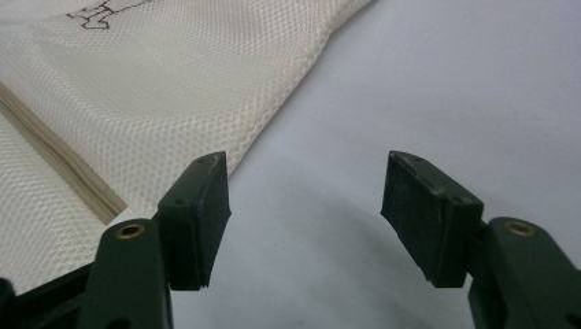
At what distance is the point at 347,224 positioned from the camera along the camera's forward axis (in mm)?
133

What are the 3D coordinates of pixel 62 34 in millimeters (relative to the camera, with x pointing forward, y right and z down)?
(252, -194, -112)

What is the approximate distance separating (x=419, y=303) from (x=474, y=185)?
0.190ft

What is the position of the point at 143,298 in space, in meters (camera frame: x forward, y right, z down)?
(0.051, -0.025, 0.023)

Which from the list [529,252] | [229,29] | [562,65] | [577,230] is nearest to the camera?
[529,252]

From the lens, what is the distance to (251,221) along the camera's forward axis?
0.144 metres

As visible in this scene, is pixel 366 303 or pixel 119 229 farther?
pixel 366 303

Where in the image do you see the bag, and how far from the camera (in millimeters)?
(150, 88), 197 millimeters

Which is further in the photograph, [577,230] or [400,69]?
[400,69]

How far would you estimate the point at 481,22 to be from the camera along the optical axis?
18.0 cm

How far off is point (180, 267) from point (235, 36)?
0.180m

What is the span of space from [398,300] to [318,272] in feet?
0.105

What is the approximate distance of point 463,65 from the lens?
16.6cm

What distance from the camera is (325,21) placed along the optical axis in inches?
7.48

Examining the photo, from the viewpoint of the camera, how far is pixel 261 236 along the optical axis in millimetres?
139

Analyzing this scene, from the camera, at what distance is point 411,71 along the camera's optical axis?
0.171 metres

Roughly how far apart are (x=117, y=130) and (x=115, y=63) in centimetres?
7.8

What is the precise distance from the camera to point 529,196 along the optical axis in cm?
12.3
